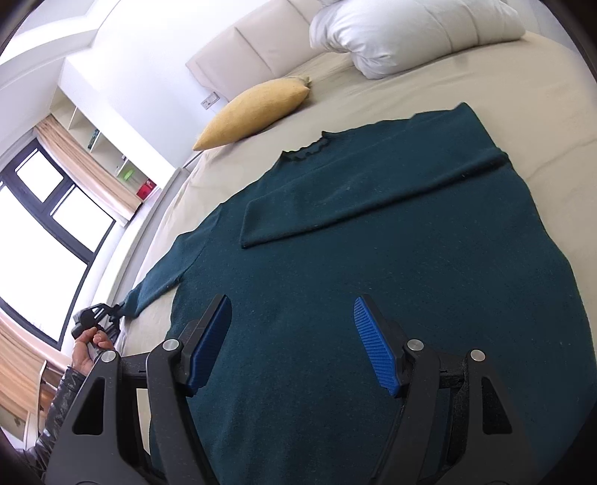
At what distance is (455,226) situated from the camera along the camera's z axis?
18.2cm

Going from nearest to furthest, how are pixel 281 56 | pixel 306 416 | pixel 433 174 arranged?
1. pixel 306 416
2. pixel 433 174
3. pixel 281 56

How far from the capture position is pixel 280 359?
214mm

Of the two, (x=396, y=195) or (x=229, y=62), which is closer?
(x=396, y=195)

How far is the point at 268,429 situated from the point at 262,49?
252.8 cm

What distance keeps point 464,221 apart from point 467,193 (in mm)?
37

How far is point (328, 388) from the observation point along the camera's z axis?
6.64 inches

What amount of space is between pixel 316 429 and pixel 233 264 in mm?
269

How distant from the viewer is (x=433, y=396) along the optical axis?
4.7cm

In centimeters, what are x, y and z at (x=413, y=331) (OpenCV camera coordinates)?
(9.9, 7.3, 15.8)

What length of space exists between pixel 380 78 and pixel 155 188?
9.615ft

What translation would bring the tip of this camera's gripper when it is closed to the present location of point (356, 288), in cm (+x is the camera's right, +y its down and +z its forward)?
(6.2, 0.9, 8.6)

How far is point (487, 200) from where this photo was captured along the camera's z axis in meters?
0.168

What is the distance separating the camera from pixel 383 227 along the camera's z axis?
0.777ft

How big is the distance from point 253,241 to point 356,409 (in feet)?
0.880

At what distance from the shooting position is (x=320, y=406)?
16.1 cm

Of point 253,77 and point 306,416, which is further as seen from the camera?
point 253,77

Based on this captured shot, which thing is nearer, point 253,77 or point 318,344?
point 318,344

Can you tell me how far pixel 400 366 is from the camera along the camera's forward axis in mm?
64

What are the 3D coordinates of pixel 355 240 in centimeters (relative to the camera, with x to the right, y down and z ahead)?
(7.1, -0.1, 25.2)

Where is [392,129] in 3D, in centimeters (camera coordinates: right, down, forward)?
(16.8, -18.7, 32.5)

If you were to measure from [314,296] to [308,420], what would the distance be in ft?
0.423

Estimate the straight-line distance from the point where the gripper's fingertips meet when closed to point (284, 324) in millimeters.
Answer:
123

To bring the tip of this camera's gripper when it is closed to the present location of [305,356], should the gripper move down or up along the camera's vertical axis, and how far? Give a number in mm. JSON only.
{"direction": "down", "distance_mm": 74}

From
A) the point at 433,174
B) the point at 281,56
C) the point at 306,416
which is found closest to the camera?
the point at 306,416

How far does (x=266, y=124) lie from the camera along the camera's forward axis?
0.734 metres

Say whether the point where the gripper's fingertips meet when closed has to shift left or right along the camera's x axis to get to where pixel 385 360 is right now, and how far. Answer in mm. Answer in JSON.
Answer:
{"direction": "right", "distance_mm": 33}
